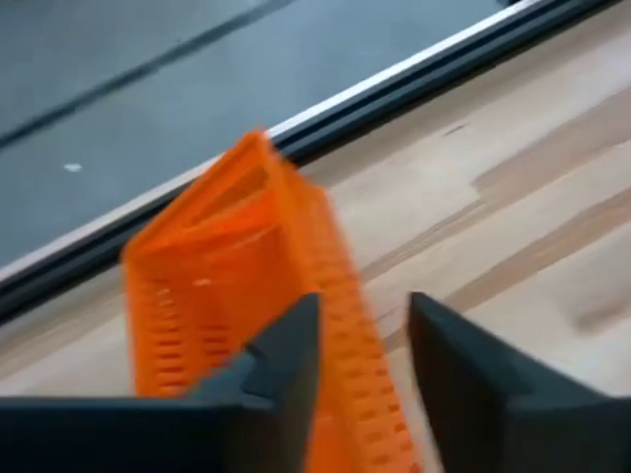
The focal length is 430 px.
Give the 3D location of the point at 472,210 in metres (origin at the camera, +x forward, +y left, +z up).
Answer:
(0.274, -0.102, 0.017)

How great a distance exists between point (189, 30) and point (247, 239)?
1409 millimetres

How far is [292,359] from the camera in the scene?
70 millimetres

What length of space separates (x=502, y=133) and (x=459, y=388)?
10.44 inches

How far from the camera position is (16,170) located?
50.51 inches

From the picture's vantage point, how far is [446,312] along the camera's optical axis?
0.091 m

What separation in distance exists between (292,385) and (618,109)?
0.323 meters

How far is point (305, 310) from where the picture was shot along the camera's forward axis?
9.2 centimetres

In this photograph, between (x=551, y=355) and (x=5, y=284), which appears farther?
(x=5, y=284)

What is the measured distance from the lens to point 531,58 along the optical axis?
0.315 m

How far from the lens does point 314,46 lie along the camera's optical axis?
1250mm

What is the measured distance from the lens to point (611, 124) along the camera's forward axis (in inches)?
10.98

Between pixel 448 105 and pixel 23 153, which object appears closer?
pixel 448 105

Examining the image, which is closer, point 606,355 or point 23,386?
point 606,355

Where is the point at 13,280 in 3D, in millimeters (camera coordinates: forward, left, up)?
(314, 219, -32)

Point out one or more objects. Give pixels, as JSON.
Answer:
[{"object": "orange-red basket", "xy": [251, 296]}]

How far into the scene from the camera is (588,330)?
230 mm

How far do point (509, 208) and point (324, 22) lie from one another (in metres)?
1.189
